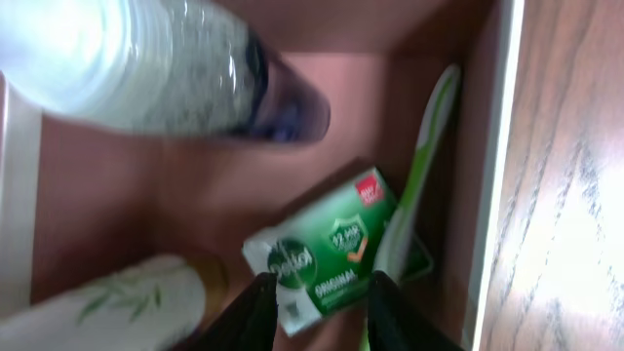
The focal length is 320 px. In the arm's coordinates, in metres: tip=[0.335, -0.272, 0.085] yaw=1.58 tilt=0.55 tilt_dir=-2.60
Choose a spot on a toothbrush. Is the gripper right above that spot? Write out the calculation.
Toothbrush: pixel (430, 139)
Where the gripper would land: (350, 247)
Offset right in the image ≈ 0.037 m
Offset up in the image ≈ 0.054 m
Image right, in the arm's axes = (cos(yaw), sin(yaw)) = (cos(1.58), sin(1.58)) = (-0.009, 1.000)
Image up, in the arm's axes = (-sin(yaw), cos(yaw)) = (-1.000, -0.009)
Move = offset right · image right + offset up · image up = 0.037 · (-0.009, 1.000) + 0.054 · (-1.000, -0.009) = (-0.054, 0.037) m
Target = tip + move = (0.335, -0.272) + (-0.054, 0.037) = (0.281, -0.235) m
Distance to move = √((-0.054)² + 0.037²) = 0.065 m
Lined up (within 0.02 m)? 0.065 ≥ 0.02, so no
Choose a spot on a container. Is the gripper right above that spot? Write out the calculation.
Container: pixel (113, 198)
Where the gripper would land: (350, 247)
Offset right in the image ≈ -0.148 m
Offset up in the image ≈ 0.020 m
Image right, in the arm's axes = (cos(yaw), sin(yaw)) = (cos(1.58), sin(1.58)) = (-0.009, 1.000)
Image up, in the arm's axes = (-sin(yaw), cos(yaw)) = (-1.000, -0.009)
Move = offset right · image right + offset up · image up = -0.148 · (-0.009, 1.000) + 0.020 · (-1.000, -0.009) = (-0.019, -0.148) m
Target = tip + move = (0.335, -0.272) + (-0.019, -0.148) = (0.316, -0.420) m
Distance to move = √((-0.019)² + (-0.148)²) = 0.149 m
Lined up (within 0.02 m)? 0.149 ≥ 0.02, so no
